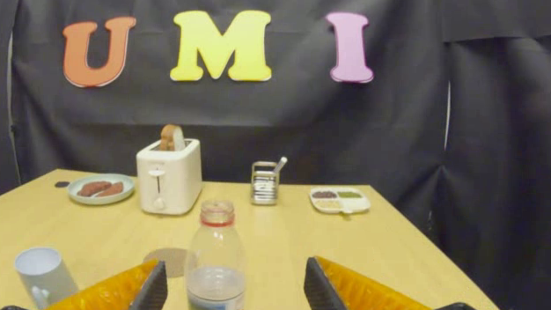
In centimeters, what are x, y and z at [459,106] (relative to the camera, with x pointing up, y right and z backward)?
(21.0, 71.9, -93.5)

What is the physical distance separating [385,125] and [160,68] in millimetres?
850

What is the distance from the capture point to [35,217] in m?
0.54

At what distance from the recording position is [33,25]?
0.84m

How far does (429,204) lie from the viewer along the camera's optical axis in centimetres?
108.5

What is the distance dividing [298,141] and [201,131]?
1.108 ft

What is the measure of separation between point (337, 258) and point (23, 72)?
1409mm

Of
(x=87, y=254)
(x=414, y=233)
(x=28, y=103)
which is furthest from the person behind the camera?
(x=28, y=103)

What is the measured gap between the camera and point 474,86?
84.8cm

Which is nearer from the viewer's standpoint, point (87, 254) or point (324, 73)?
point (87, 254)

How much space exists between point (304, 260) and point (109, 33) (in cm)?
111.6

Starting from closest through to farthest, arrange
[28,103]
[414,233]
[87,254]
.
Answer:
1. [87,254]
2. [414,233]
3. [28,103]

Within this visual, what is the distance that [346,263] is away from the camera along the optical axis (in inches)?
18.89

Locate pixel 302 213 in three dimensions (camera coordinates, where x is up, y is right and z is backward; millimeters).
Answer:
(-160, 67, -681)

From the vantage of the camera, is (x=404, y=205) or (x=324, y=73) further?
(x=404, y=205)

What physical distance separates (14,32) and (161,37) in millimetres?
804

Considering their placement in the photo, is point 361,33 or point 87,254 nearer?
point 87,254

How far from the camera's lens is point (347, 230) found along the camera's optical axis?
1.973 ft

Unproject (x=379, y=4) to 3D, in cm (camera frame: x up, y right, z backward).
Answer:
(65.1, 42.4, -91.9)

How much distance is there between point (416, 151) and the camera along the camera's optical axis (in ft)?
3.37

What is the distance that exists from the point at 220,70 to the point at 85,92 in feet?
1.80

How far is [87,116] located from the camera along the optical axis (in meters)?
0.93

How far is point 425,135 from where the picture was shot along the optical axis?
1.02 m
